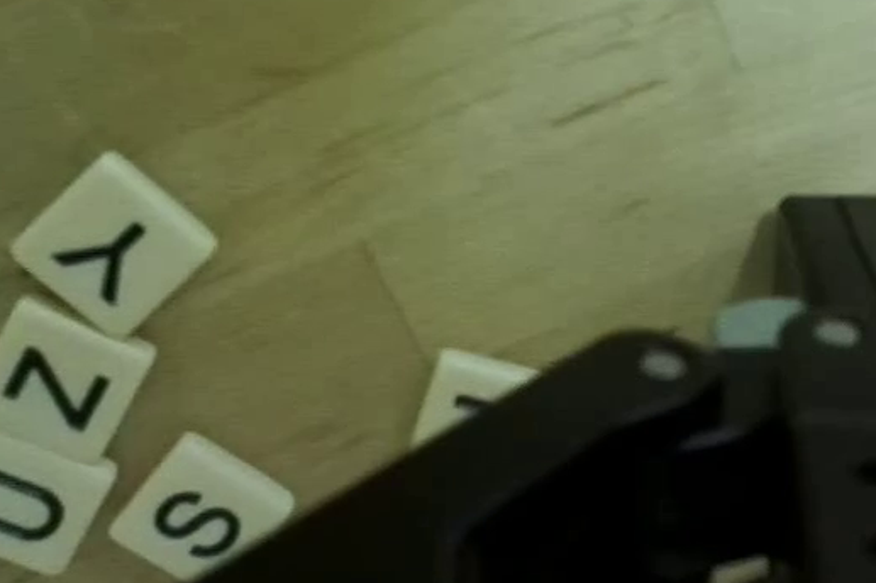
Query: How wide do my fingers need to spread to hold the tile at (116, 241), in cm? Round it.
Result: 2 cm.
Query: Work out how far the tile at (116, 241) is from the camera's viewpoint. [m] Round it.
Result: 0.16 m.
